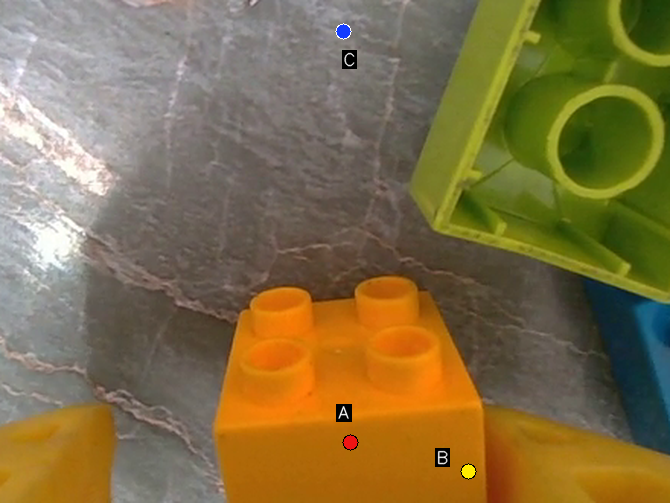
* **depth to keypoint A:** 7.2 cm
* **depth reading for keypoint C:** 8.5 cm
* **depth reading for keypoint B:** 7.5 cm
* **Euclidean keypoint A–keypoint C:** 5.6 cm
